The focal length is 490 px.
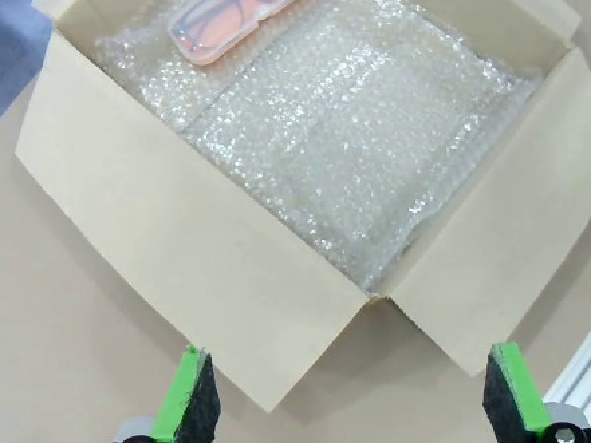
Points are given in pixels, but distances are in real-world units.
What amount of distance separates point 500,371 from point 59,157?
1.264 feet

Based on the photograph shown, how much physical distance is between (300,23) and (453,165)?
197 millimetres

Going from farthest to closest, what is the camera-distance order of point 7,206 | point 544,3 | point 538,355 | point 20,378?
point 7,206
point 20,378
point 538,355
point 544,3

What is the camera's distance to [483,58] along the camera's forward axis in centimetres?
41.0

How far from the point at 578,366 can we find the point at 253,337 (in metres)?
0.41

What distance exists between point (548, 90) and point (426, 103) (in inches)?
4.92

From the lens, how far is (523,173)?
0.30 m

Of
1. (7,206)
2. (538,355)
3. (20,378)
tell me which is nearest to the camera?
(538,355)

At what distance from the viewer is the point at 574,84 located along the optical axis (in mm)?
310

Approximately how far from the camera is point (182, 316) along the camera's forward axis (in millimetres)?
354

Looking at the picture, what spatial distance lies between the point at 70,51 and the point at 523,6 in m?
0.37

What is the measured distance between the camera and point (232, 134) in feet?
1.38

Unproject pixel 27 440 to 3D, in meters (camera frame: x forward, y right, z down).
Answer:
(0.392, -0.266, 0.212)

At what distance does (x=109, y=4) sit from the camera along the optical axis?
0.40 meters

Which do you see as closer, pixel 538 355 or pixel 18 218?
pixel 538 355

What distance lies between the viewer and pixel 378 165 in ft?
1.32

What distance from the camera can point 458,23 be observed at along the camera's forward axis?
0.40 m

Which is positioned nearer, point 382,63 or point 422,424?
point 422,424

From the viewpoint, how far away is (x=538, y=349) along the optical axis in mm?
371

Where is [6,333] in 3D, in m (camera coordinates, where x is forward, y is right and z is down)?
(0.416, -0.290, 0.110)

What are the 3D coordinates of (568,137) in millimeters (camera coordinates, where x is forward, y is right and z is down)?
(316, 201, -63)

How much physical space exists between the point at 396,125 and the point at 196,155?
18.1 centimetres
